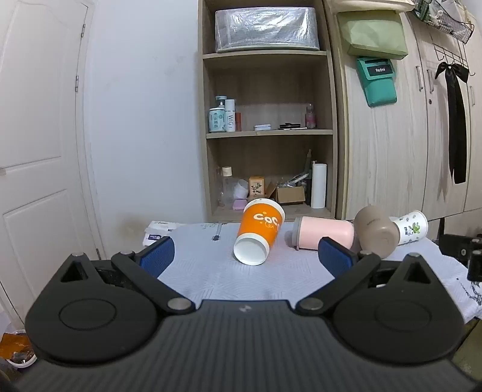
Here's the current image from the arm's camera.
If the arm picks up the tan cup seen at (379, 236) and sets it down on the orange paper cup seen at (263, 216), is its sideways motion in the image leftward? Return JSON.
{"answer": "yes"}
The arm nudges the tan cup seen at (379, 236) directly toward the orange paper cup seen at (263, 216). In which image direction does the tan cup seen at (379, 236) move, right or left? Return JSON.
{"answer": "left"}
